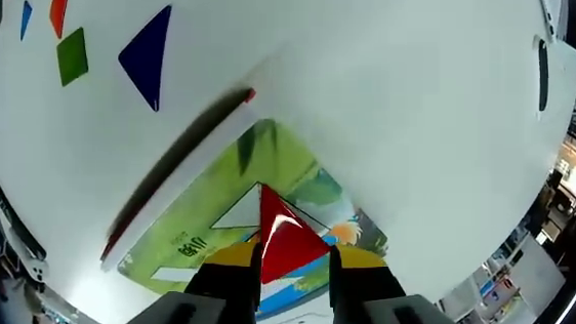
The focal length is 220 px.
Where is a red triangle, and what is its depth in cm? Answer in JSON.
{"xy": [290, 245], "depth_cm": 11.9}
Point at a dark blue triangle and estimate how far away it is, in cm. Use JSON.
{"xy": [140, 58], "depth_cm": 8.9}
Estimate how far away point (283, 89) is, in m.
0.112
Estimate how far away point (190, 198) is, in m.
0.104
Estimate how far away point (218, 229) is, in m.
0.117
